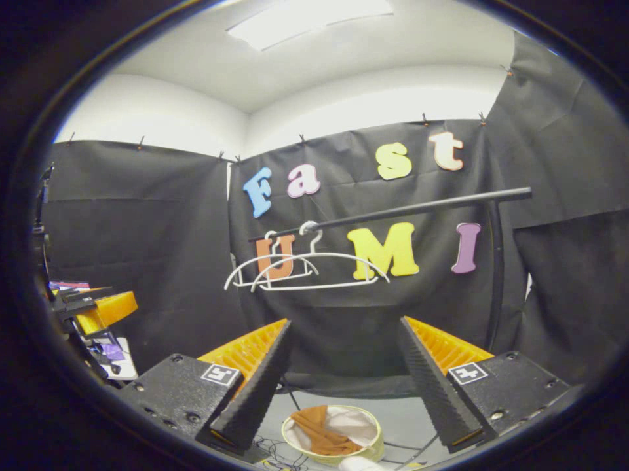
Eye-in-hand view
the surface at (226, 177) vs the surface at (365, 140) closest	The surface at (365, 140)
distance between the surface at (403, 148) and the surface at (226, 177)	49.5 inches
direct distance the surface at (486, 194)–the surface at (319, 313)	42.8 inches
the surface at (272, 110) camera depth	79.3 inches
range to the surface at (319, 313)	44.3 inches
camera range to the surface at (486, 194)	9.2 inches
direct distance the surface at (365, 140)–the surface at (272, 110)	60.5 inches
